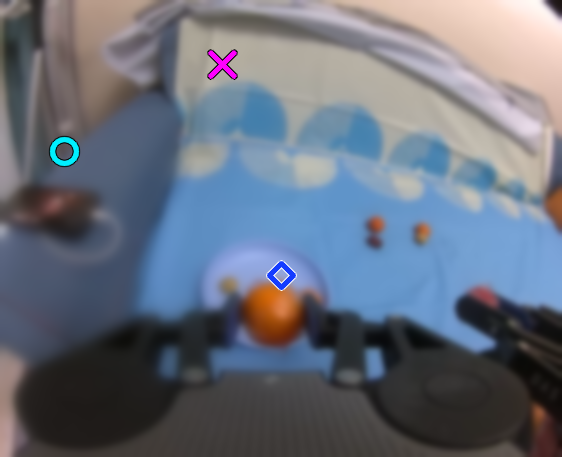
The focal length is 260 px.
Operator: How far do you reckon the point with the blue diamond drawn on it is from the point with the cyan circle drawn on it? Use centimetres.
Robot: 80.5
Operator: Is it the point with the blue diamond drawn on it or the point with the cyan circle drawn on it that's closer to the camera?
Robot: point with the blue diamond drawn on it
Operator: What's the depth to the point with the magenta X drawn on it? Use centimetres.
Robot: 57.2
